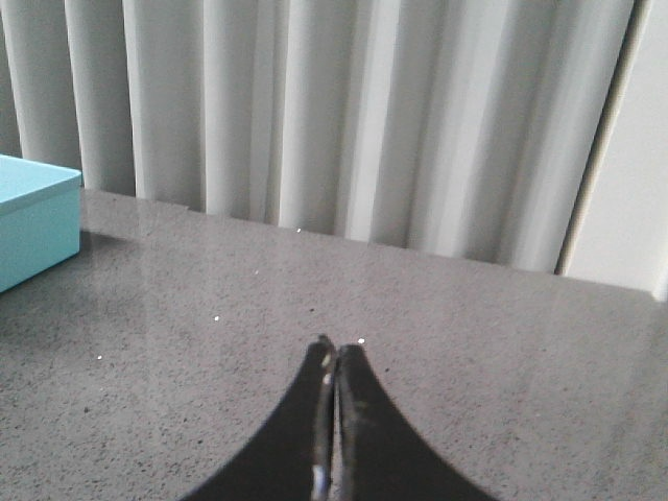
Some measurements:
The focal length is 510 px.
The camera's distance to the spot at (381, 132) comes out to 691 millimetres.
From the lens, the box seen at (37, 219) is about 566 millimetres away.
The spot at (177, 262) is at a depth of 644 millimetres.
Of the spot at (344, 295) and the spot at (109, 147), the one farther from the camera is the spot at (109, 147).
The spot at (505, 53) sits 622 millimetres from the camera.
